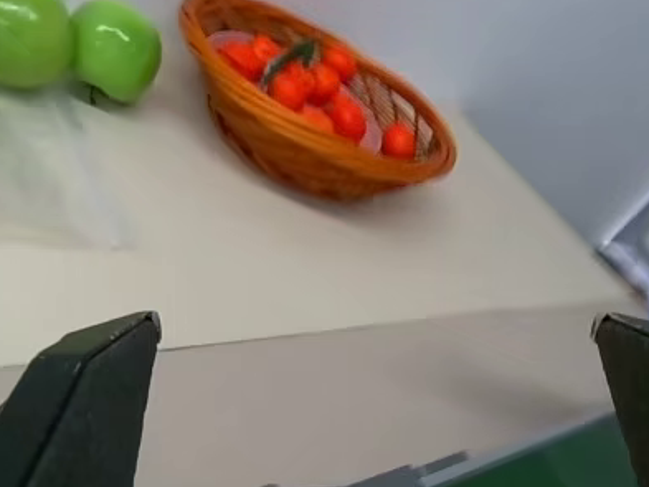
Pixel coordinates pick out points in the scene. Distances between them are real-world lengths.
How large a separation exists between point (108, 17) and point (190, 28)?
0.061m

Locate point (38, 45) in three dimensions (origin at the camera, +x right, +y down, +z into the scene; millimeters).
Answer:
(-178, -123, 414)

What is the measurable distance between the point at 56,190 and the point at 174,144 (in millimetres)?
127

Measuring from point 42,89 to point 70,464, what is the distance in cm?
44.5

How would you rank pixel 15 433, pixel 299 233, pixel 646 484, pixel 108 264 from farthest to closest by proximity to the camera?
1. pixel 299 233
2. pixel 108 264
3. pixel 646 484
4. pixel 15 433

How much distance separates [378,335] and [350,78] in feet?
1.003

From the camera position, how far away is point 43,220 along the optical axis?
0.368m

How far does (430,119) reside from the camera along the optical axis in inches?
25.13

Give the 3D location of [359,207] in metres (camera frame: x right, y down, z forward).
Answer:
(0.031, -0.031, 0.586)

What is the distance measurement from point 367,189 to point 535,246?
310 mm

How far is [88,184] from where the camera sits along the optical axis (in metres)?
0.413

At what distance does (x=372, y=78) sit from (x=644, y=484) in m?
0.622

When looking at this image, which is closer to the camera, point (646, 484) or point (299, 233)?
point (646, 484)

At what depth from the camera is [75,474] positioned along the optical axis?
0.067 meters

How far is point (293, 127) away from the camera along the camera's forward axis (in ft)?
1.514

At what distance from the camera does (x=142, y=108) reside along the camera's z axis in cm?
51.5

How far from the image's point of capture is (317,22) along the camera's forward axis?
0.703 m

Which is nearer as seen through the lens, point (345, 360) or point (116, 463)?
point (116, 463)

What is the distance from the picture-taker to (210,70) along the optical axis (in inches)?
18.50

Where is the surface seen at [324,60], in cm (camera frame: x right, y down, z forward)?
(0.0, -17.5, 63.9)

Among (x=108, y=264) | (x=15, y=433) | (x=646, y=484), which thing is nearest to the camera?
(x=15, y=433)

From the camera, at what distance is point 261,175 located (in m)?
0.535
